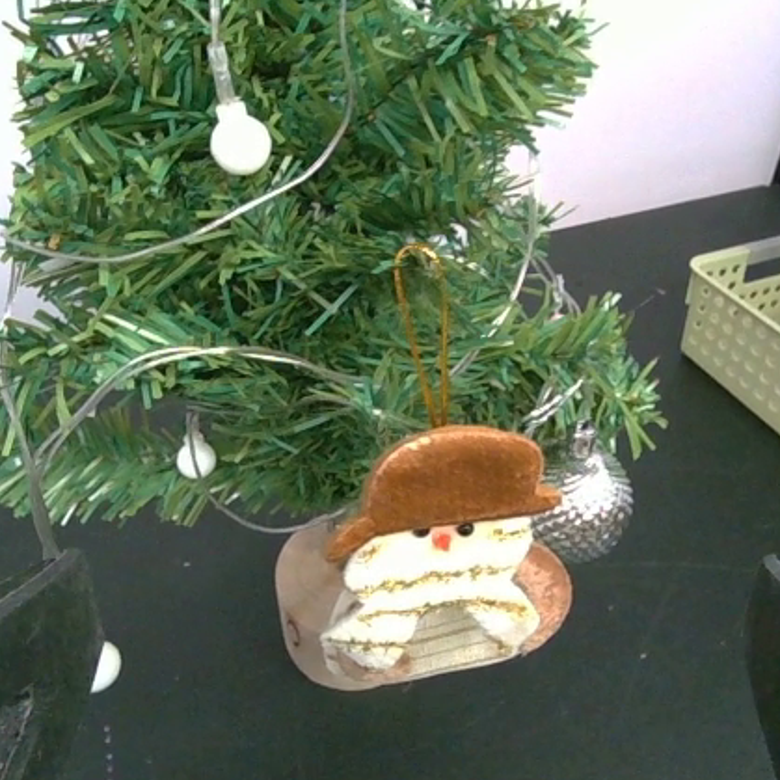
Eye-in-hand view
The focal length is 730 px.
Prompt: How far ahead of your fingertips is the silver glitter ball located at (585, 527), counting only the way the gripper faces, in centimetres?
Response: The silver glitter ball located at (585, 527) is 13.3 centimetres ahead.

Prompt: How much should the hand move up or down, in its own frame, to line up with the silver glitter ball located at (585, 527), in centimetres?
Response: The up/down offset of the silver glitter ball located at (585, 527) from the tool axis, in the end effector's frame, is 9.5 centimetres down.

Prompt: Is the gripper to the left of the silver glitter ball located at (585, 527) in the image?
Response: Yes.

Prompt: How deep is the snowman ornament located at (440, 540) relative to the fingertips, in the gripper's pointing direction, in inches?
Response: About 3.3 inches along the axis.

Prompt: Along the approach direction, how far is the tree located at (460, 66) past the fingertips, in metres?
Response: Close to 0.119 metres.

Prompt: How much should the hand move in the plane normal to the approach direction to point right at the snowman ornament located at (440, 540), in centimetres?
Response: The alignment correction needed for the snowman ornament located at (440, 540) in the gripper's frame is 0.4 centimetres right and 5.9 centimetres down.

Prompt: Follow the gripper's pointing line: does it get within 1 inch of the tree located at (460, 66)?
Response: No.

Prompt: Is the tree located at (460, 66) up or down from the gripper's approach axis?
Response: To aim directly at the tree located at (460, 66), the end effector must shift, in its own frame, up.

